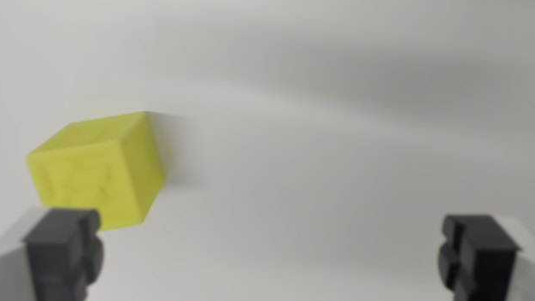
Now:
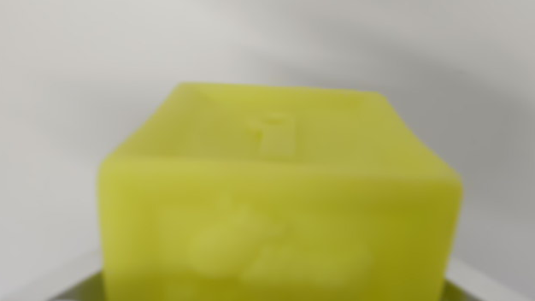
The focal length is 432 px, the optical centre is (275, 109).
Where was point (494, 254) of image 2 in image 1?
[295, 217]
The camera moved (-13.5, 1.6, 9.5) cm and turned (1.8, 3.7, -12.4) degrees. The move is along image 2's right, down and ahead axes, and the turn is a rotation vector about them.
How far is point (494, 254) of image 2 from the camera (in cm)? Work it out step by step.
Same point in image 1: (295, 217)
Lens distortion: small
Corrected for the turn = (295, 217) rotated by (-1.8, -3.7, 12.4) degrees = (242, 230)
Shift in x = 242 - 494 = -252 px
Pixels from centre = 242 - 275 = -33 px
Depth = (focal length * move right - pixels from centre * move ahead) / shift = (432 * (-13.5) - (-33) * 9.5) / (-252) = (-5832 - (-313.5)) / (-252) = -5518.5 / (-252) = 21.9 cm
